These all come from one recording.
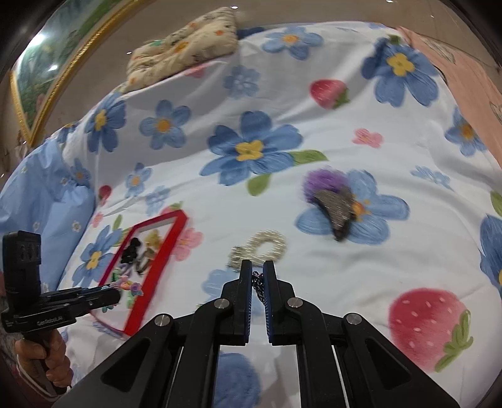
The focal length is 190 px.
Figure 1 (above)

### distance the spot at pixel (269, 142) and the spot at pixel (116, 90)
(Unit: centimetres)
64.9 cm

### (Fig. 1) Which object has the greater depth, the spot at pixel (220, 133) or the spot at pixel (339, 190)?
the spot at pixel (220, 133)

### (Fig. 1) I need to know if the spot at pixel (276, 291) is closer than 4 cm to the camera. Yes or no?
no

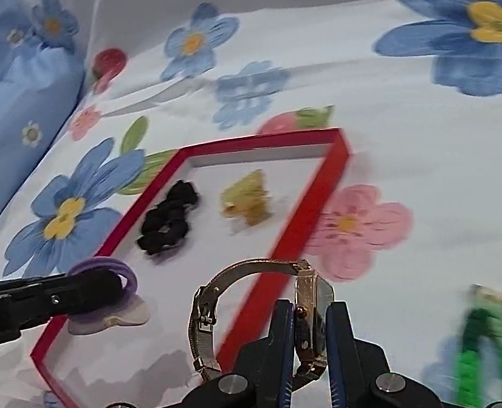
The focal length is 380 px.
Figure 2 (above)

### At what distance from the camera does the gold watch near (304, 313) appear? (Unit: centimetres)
12.4 cm

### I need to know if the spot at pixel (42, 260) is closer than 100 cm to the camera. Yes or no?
yes

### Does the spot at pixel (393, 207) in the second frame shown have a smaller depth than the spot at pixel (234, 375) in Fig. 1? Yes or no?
no

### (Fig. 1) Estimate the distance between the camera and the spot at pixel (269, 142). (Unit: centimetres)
49.1 cm

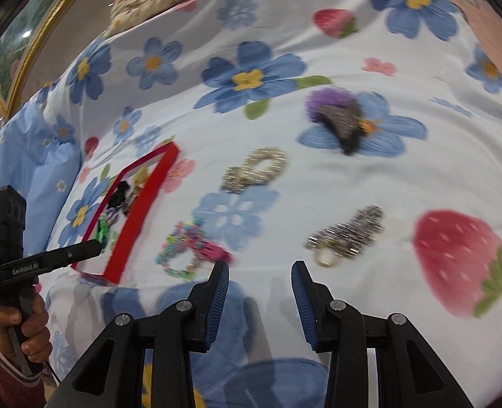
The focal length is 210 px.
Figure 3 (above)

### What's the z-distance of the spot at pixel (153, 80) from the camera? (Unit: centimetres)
49.4 cm

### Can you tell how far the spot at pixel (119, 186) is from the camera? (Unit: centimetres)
42.1 cm

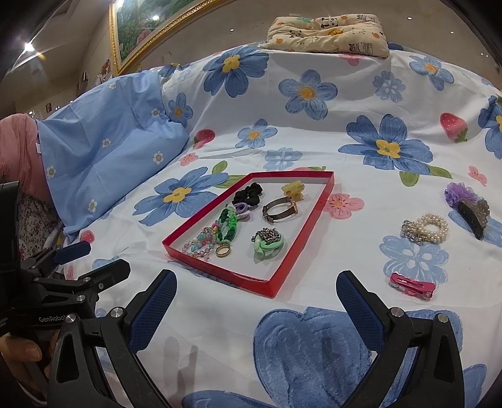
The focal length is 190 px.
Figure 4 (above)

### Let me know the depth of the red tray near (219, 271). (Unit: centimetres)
21.6 cm

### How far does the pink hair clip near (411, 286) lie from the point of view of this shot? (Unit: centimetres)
14.5 cm

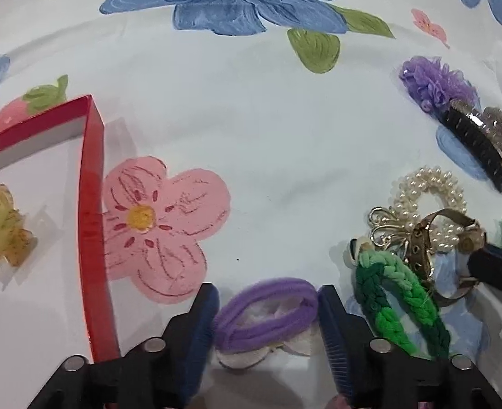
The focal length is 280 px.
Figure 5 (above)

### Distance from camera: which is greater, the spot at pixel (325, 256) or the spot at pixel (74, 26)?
the spot at pixel (74, 26)

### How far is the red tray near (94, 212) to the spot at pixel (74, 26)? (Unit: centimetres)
20.7 cm

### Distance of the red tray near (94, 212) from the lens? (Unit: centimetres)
12.4 cm

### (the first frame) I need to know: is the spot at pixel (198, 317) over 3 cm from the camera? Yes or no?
yes

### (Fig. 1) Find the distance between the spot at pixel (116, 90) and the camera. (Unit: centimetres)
48.7 cm

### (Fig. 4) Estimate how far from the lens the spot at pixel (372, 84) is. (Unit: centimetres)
40.7 cm

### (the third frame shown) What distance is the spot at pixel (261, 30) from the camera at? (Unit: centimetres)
41.0 cm

